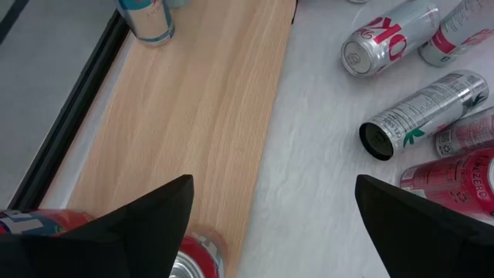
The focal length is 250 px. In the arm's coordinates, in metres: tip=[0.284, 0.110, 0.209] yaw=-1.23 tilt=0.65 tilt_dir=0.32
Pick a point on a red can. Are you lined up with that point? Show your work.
Red can: pixel (193, 259)
Going straight down, the gripper lands at: (255, 206)
Error right in the picture ≈ -0.041 m
Error up in the picture ≈ -0.036 m
Picture right, in the arm's axes = (cos(yaw), sin(yaw)) = (cos(-1.23), sin(-1.23)) = (0.334, -0.942)
Picture up, in the arm's axes = (-sin(yaw), cos(yaw)) = (0.942, 0.334)
Move = error right × picture right + error up × picture up = -0.041 × (0.334, -0.942) + (-0.036) × (0.942, 0.334) = (-0.048, 0.027) m
Goal = tip + move = (0.284, 0.110) + (-0.048, 0.027) = (0.236, 0.137) m
Length of the move = √((-0.048)² + 0.027²) = 0.055 m
Lined up (within 0.02 m)? 0.055 ≥ 0.02, so no
